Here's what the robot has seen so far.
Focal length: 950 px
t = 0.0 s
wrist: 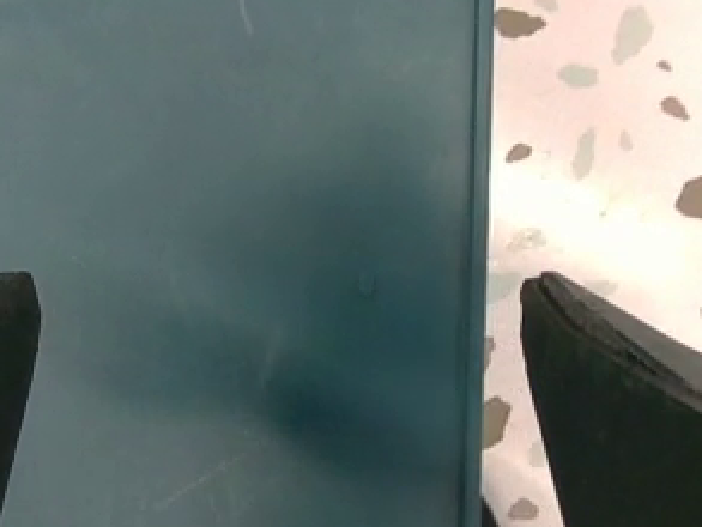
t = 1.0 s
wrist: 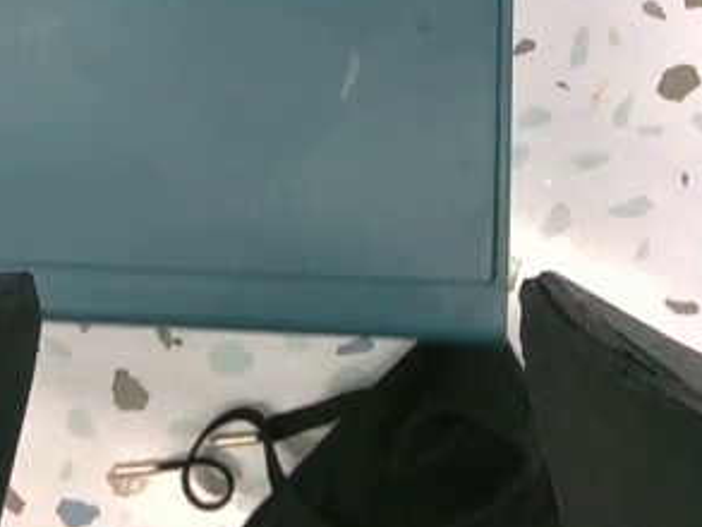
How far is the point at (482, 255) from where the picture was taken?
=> about 25.1 cm
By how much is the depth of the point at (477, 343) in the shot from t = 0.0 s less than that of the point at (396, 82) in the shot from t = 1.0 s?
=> 5.8 cm
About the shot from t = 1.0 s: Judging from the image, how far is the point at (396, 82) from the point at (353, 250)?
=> about 4.6 cm
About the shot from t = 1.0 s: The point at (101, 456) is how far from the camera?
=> about 41.0 cm
